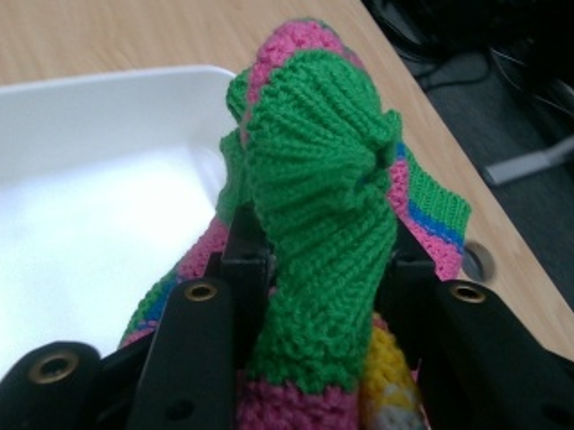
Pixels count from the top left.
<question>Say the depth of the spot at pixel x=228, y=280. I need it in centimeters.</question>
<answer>I'd estimate 8cm.</answer>
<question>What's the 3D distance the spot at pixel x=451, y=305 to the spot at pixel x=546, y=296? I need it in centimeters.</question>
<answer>Roughly 47cm.</answer>
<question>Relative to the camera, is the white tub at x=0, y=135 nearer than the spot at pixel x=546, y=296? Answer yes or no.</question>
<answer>yes</answer>
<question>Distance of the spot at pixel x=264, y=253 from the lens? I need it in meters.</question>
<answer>Its depth is about 0.08m.</answer>
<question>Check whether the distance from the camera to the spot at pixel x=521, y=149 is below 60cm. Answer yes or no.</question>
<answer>no</answer>
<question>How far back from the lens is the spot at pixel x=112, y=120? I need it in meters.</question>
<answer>Its depth is about 0.30m.</answer>
